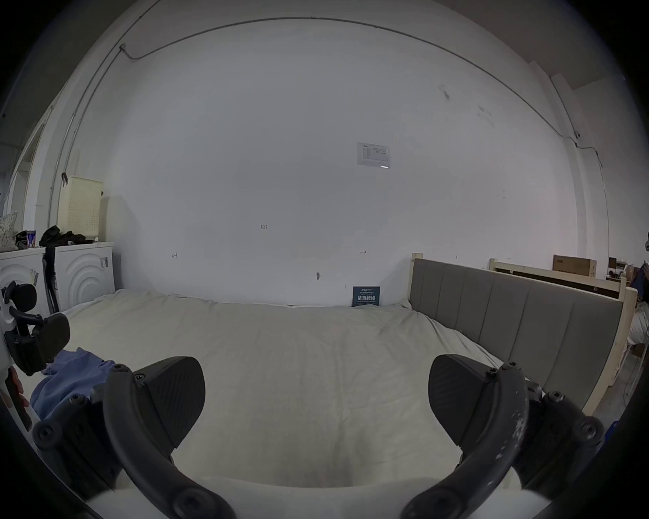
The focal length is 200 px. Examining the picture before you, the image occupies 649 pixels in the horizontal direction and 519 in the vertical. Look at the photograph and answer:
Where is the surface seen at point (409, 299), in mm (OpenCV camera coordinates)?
(519, 246, 1148)

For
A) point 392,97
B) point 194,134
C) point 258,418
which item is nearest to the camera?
point 258,418

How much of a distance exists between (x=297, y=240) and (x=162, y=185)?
1084 millimetres

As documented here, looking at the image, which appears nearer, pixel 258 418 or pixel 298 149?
pixel 258 418

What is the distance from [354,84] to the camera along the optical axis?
1.113 metres

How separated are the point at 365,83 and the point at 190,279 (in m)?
1.891

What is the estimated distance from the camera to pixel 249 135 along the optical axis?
1.097m

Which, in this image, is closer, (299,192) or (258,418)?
(258,418)

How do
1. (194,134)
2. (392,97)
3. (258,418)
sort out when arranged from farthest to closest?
(392,97), (194,134), (258,418)

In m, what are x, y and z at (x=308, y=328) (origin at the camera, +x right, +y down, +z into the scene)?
(-0.069, 0.297, 0.840)

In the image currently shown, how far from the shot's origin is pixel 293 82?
107.5 cm

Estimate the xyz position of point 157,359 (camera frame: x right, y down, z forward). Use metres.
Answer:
(-0.513, 0.310, 0.431)

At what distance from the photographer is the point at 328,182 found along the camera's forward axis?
46.04 inches

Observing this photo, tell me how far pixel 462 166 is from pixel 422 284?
104.7 centimetres

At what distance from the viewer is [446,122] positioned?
3.914ft

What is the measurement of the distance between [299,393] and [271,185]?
109.1cm

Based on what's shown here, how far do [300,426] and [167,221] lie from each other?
1423mm

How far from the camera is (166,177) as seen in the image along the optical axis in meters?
1.065

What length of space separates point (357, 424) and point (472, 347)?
0.485 metres

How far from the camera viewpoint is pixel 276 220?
1.163 m

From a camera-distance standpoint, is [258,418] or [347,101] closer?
[258,418]

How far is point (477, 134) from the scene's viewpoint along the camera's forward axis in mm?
1222

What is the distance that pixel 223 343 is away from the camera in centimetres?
62.2
